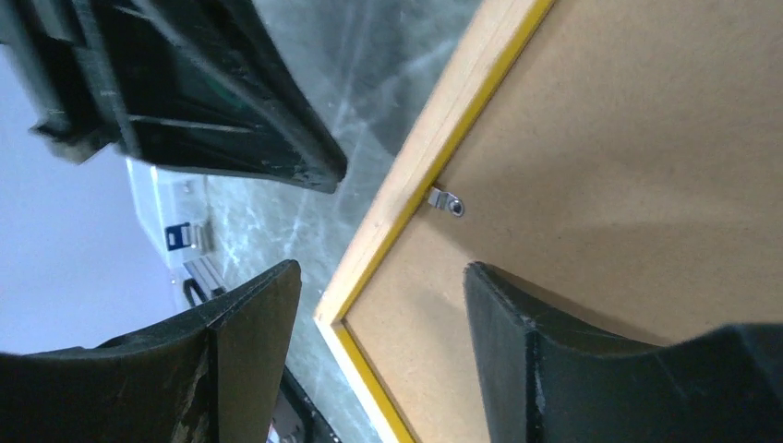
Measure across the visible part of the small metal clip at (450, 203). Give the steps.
Real size ≈ 1.5 cm
Opposite edges: (429, 194), (464, 209)
Apparent size = √((464 − 429)² + (209 − 194)²) = 38 px
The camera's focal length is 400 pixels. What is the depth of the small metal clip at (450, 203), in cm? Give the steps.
Depth = focal length × real size / apparent size = 400 × 1.5 / 38 = 15.8 cm
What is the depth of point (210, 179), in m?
0.391
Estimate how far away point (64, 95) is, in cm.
13.8
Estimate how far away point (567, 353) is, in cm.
6.3
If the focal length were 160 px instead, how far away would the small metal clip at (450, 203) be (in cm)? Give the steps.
Depth = focal length × real size / apparent size = 160 × 1.5 / 38 = 6.3 cm
